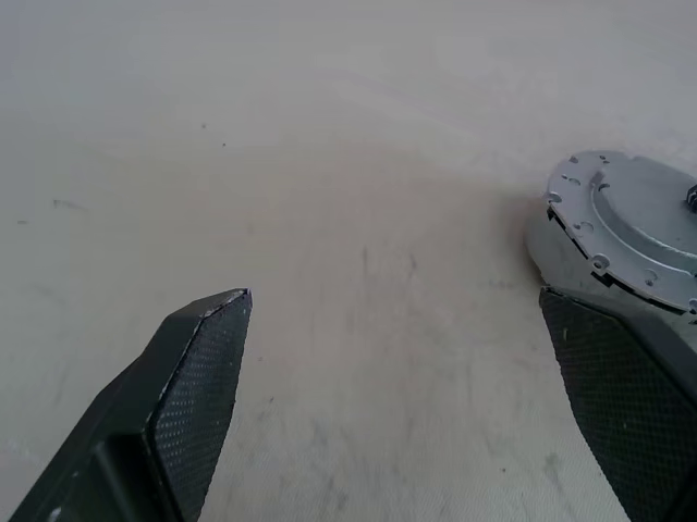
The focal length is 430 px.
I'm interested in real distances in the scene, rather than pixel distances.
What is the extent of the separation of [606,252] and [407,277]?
7.2 centimetres

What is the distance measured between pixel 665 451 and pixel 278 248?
142 mm

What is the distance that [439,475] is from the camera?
4.87 inches

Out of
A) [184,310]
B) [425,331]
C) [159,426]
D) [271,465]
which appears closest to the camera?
[159,426]

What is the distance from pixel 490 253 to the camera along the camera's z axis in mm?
188

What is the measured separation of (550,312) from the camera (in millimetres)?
96

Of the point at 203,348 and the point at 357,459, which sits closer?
the point at 203,348

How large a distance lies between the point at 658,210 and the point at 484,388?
0.10m

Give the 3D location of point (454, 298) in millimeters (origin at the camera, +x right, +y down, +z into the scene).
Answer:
(42, 14, 169)

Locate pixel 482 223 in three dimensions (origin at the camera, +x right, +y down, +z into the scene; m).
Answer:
(0.064, -0.019, 0.200)

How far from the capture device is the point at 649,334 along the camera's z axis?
0.227 ft

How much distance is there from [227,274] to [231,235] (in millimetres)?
20

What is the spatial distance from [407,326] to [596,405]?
0.08m

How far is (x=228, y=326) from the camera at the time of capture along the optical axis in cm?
8.7

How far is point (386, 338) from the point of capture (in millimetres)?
156

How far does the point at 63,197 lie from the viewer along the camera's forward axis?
0.588 ft

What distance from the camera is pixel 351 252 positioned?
0.589ft

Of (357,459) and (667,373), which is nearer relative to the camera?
(667,373)

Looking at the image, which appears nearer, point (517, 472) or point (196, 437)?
point (196, 437)

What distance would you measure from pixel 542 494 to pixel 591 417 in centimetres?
5.8

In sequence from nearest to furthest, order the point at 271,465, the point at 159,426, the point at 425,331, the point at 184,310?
the point at 159,426 → the point at 184,310 → the point at 271,465 → the point at 425,331

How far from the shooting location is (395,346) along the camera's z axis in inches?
6.05

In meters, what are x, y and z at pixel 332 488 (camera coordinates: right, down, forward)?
(-0.004, 0.063, 0.119)
